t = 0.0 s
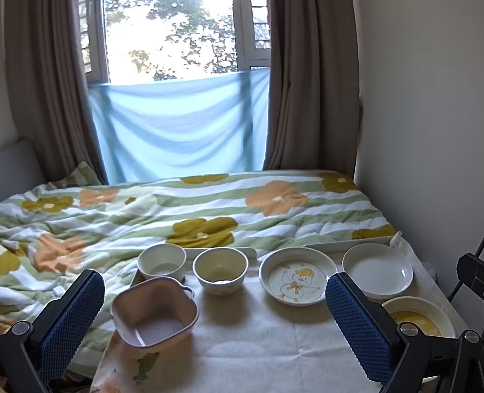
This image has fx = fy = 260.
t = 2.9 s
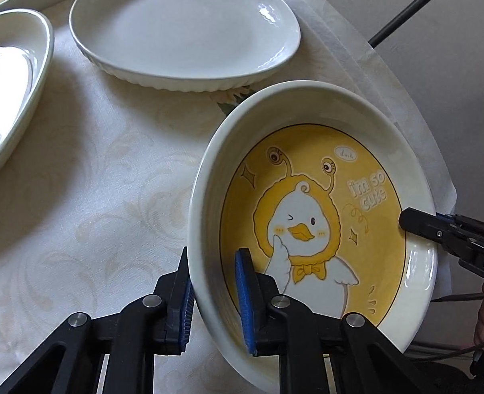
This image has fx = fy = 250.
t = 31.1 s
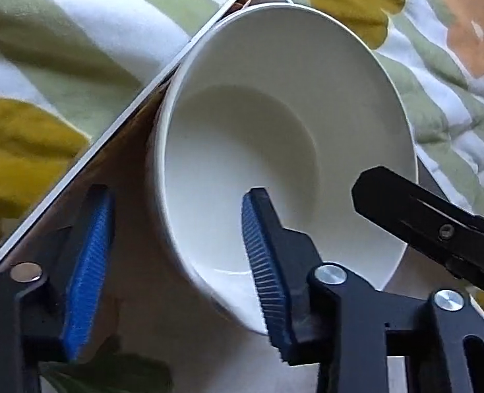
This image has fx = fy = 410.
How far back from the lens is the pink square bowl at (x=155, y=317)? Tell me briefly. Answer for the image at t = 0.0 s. Looks like 46.6 centimetres.
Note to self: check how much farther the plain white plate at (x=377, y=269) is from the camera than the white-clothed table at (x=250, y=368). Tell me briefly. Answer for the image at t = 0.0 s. 19.6 centimetres behind.
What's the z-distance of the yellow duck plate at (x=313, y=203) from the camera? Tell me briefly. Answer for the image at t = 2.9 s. 15.0 centimetres, roughly.
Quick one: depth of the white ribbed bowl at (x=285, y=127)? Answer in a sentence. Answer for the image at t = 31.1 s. The depth is 16.9 centimetres.
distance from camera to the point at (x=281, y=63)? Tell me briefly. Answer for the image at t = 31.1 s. Around 14.8 centimetres.
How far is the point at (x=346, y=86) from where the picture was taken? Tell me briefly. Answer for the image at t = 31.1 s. About 15.5 centimetres.
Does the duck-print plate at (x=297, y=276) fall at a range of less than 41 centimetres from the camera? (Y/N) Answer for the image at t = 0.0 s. N
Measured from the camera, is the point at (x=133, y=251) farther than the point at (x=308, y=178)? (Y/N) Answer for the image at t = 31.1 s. N
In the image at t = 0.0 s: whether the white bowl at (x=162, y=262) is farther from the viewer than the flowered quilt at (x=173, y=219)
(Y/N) N
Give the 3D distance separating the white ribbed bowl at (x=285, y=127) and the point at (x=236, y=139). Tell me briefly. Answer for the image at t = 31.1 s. Just about 2.3 centimetres.
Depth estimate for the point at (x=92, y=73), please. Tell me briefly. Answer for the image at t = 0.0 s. Roughly 129.8 centimetres from the viewpoint.
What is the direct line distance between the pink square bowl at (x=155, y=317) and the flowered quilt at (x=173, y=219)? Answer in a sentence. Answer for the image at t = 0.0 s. The distance is about 66.0 centimetres.
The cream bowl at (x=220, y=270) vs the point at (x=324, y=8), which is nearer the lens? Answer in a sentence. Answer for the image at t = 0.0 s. The closer one is the cream bowl at (x=220, y=270).
